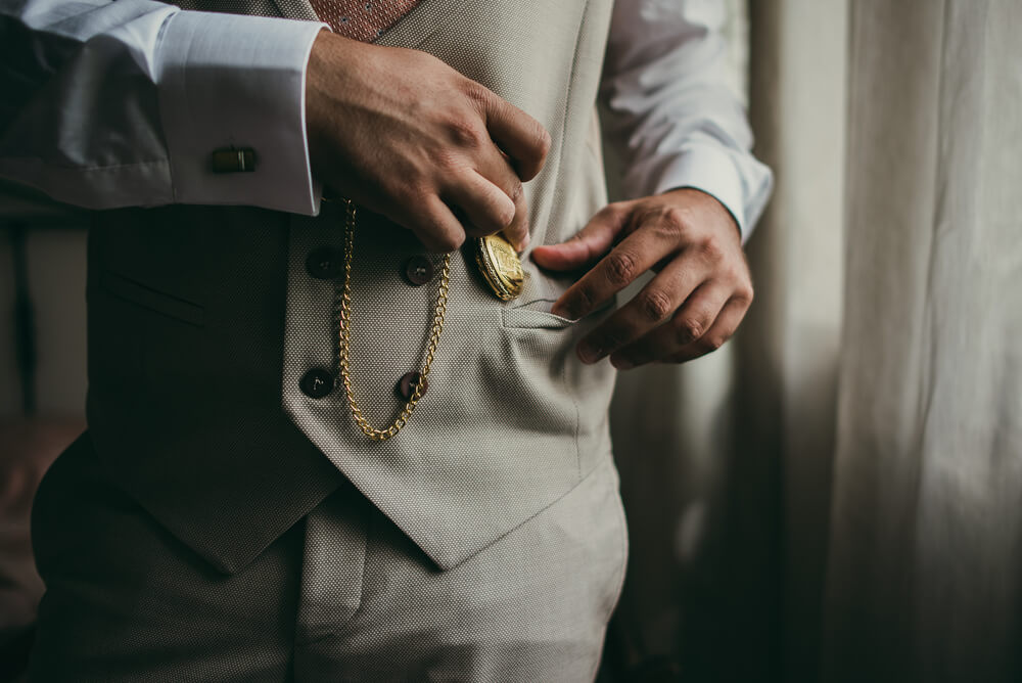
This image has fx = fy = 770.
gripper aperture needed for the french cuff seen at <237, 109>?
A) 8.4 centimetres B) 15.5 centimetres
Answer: A)
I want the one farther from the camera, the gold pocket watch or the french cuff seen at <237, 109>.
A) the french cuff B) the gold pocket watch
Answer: B)
